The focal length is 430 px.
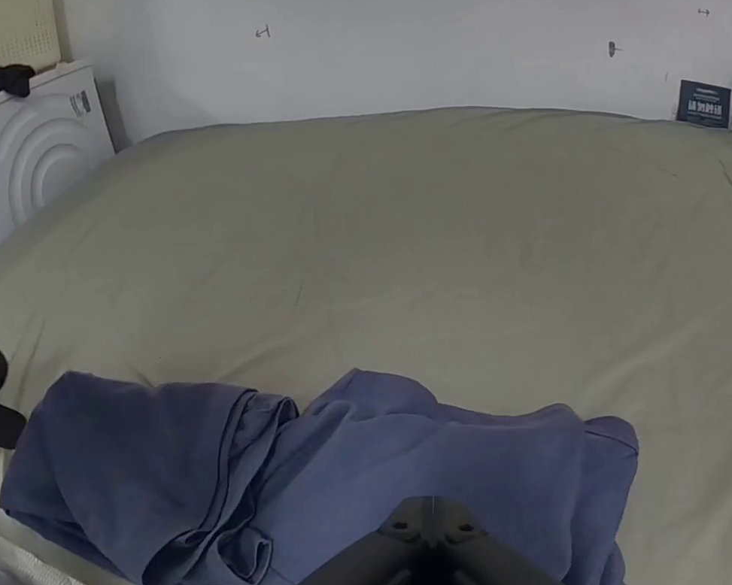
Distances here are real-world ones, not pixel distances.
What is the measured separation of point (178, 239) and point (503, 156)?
529 mm

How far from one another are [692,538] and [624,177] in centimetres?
55.9

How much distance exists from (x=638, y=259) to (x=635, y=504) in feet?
0.95

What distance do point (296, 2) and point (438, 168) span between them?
2.643 feet

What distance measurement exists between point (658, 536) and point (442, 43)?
117.8cm

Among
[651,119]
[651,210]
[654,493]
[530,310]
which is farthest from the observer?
[651,119]

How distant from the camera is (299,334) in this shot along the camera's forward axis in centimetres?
37.5

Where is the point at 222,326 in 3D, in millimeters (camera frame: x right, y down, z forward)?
(-139, 31, 399)

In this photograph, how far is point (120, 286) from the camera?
0.50 meters

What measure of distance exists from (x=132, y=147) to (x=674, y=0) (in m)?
1.61

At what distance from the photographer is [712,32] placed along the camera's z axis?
77.2cm

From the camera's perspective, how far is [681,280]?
35.7 cm

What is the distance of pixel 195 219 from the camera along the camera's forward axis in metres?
0.62

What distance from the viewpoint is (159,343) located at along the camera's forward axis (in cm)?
39.4

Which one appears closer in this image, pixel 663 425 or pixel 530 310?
pixel 663 425

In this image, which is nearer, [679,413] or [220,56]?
[679,413]

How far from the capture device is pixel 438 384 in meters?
0.31

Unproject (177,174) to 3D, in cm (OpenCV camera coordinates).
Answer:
(-40.3, -24.9, 84.2)

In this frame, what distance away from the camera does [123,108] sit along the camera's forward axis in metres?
1.34

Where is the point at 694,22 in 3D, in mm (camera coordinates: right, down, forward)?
(853, -771, 777)

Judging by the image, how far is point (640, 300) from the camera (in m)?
0.34

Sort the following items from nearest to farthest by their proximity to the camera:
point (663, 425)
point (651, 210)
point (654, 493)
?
point (654, 493) < point (663, 425) < point (651, 210)
